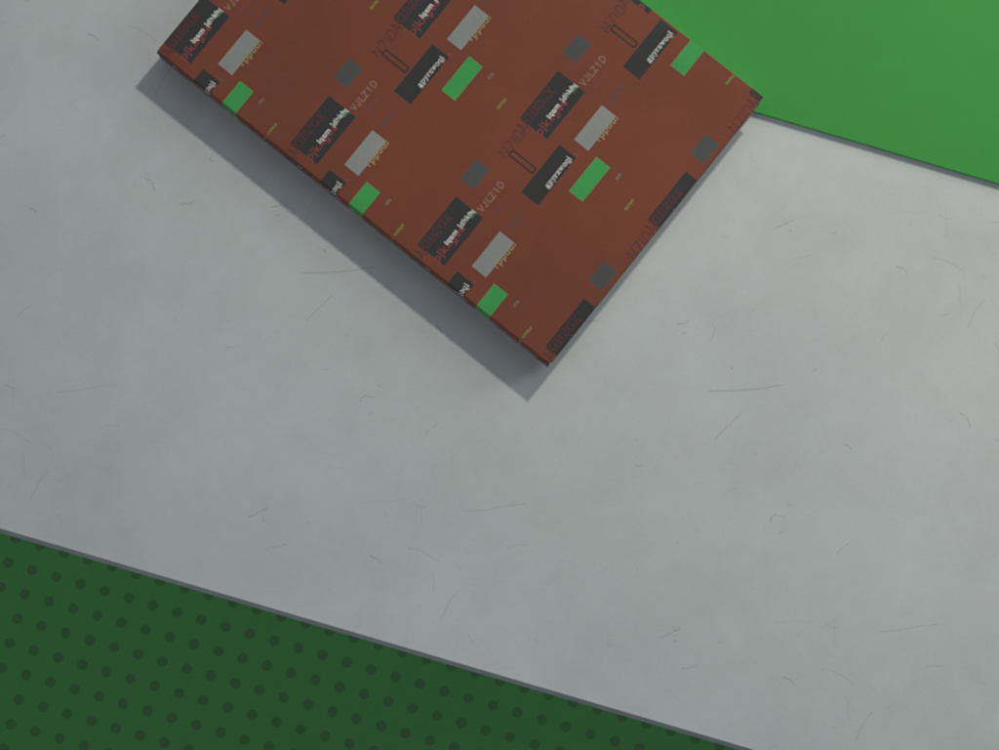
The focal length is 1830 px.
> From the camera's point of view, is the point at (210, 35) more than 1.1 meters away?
no
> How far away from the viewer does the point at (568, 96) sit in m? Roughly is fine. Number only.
0.79
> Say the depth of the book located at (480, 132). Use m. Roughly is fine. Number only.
0.79
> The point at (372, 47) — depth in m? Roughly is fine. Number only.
0.79
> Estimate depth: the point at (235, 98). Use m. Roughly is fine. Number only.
0.79
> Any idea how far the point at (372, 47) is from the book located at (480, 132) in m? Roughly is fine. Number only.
0.06
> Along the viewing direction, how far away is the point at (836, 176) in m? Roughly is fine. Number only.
0.80
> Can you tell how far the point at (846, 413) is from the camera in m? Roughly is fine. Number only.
0.80
